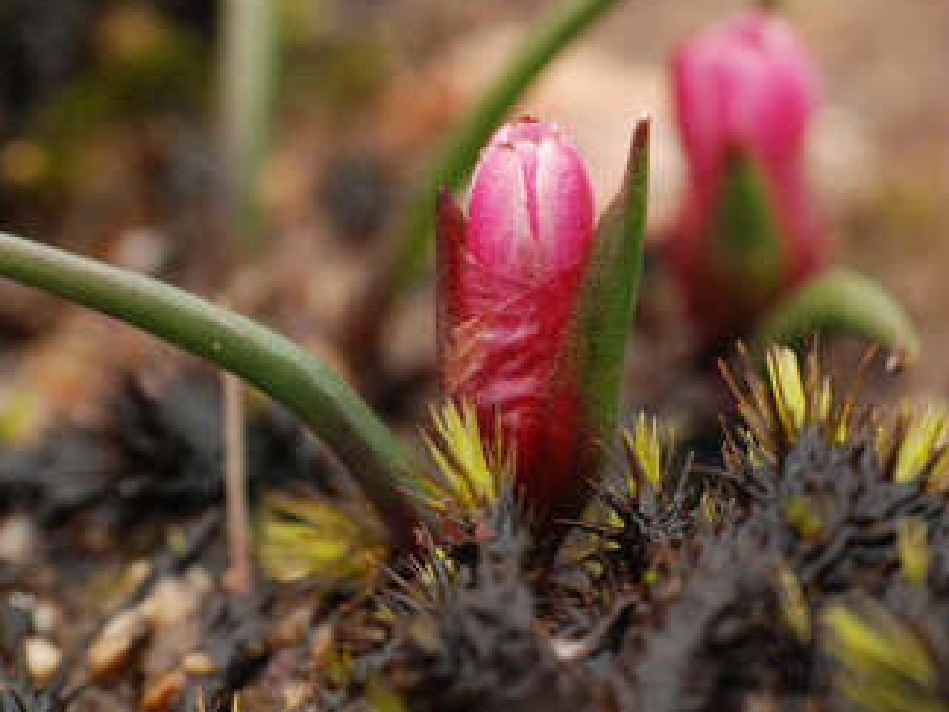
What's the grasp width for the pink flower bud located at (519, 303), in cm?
The pink flower bud located at (519, 303) is approximately 0.7 centimetres in width.

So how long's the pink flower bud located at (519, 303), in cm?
Along its longest axis, the pink flower bud located at (519, 303) measures 2.1 centimetres.

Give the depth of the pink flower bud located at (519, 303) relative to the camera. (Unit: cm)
The photo places the pink flower bud located at (519, 303) at a depth of 10.4 centimetres.

